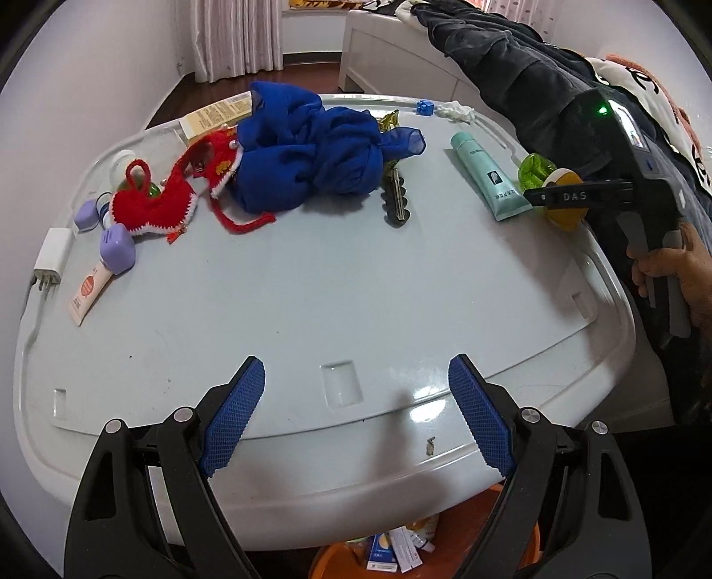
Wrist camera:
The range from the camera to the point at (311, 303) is 17 centimetres.
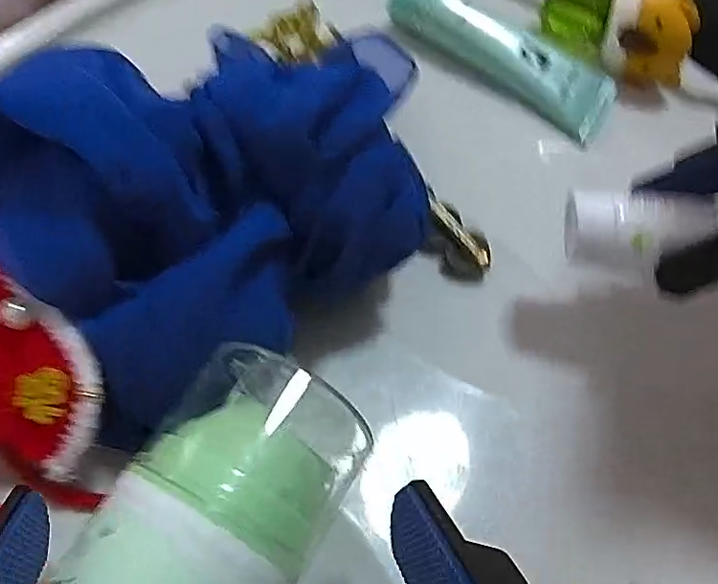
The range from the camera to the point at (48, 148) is 12 centimetres.
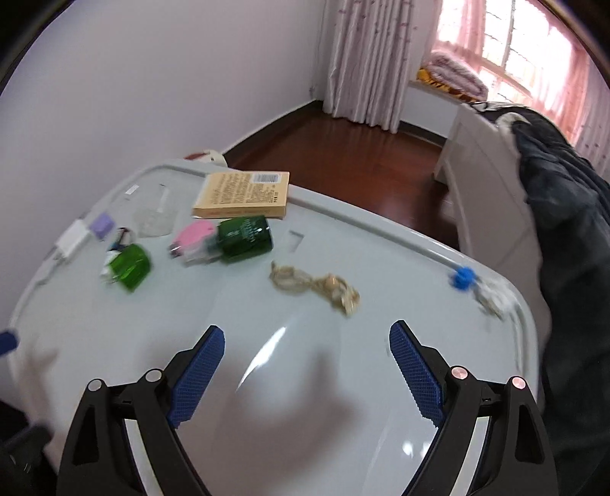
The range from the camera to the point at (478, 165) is 58 centimetres.
